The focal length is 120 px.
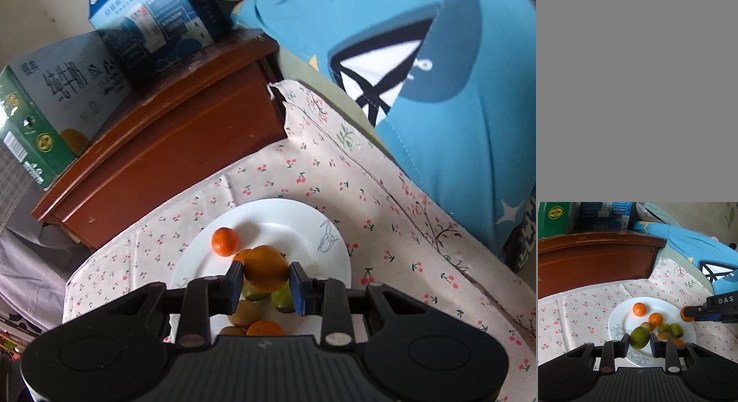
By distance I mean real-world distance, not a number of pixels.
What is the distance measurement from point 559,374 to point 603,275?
31.2 centimetres

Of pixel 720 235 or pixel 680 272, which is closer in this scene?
pixel 680 272

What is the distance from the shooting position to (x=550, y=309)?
23.1 cm

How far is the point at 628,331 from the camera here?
0.23m

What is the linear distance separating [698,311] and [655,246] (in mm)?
287

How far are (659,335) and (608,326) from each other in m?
0.10

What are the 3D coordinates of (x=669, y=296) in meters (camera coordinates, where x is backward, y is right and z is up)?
(-0.371, 0.104, 0.019)

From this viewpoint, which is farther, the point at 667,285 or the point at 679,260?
the point at 667,285

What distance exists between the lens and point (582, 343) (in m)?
0.19

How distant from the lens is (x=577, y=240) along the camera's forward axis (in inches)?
8.07

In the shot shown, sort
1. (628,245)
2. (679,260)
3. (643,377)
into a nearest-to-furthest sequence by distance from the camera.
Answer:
1. (643,377)
2. (628,245)
3. (679,260)

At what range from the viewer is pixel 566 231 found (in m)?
0.18

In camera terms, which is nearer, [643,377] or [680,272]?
[643,377]

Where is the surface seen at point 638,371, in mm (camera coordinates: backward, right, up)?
(-56, 0, -39)

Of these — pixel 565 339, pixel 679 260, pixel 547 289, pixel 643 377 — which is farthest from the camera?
pixel 679 260

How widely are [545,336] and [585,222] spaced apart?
46.9 centimetres

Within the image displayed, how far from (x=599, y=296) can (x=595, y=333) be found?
0.401 feet

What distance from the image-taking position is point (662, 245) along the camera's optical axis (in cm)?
35.4

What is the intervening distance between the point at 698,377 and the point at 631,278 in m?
0.38

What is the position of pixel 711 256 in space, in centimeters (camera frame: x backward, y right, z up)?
(-24.1, 19.2, 12.2)

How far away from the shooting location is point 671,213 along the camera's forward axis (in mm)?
675

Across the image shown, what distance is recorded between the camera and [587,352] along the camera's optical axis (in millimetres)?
77

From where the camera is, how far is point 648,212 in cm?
34.9
